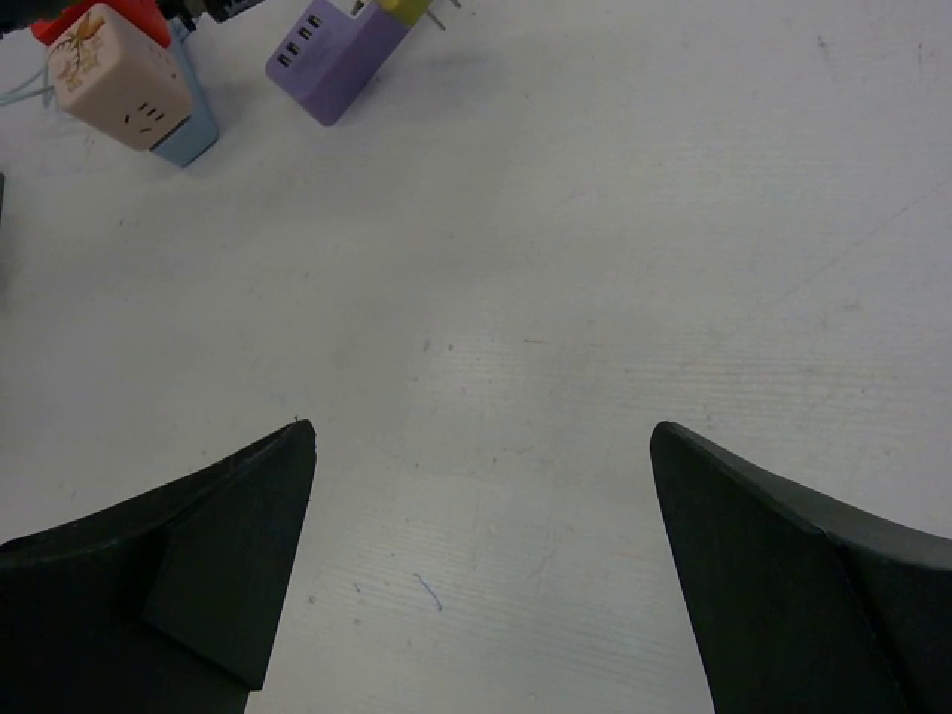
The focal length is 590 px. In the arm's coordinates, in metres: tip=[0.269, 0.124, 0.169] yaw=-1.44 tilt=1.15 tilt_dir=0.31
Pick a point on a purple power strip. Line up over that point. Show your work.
Purple power strip: pixel (332, 52)
Going straight down, the gripper lands at: (598, 470)
Offset right in the image ≈ -0.143 m
Offset up in the image ≈ 0.253 m
Image right, in the arm's axes = (cos(yaw), sin(yaw)) = (cos(-1.44), sin(-1.44)) = (0.130, -0.991)
Image up, in the arm's axes = (-sin(yaw), cos(yaw)) = (0.991, 0.130)
Move = offset right × image right + offset up × image up = -0.143 × (0.130, -0.991) + 0.253 × (0.991, 0.130) = (0.232, 0.175) m
New position = tip + move = (0.269, 0.124) + (0.232, 0.175) = (0.501, 0.299) m
Length of the move = √(0.232² + 0.175²) = 0.291 m
Already lined up (within 0.02 m)? 0.291 ≥ 0.02, so no
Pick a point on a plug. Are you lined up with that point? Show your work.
Plug: pixel (121, 82)
Going straight down, the gripper lands at: (598, 470)
Offset right in the image ≈ -0.265 m
Offset up in the image ≈ 0.236 m
Image right, in the arm's axes = (cos(yaw), sin(yaw)) = (cos(-1.44), sin(-1.44)) = (0.130, -0.991)
Image up, in the arm's axes = (-sin(yaw), cos(yaw)) = (0.991, 0.130)
Move = offset right × image right + offset up × image up = -0.265 × (0.130, -0.991) + 0.236 × (0.991, 0.130) = (0.199, 0.293) m
New position = tip + move = (0.269, 0.124) + (0.199, 0.293) = (0.468, 0.417) m
Length of the move = √(0.199² + 0.293²) = 0.354 m
Lined up (within 0.02 m)? 0.354 ≥ 0.02, so no
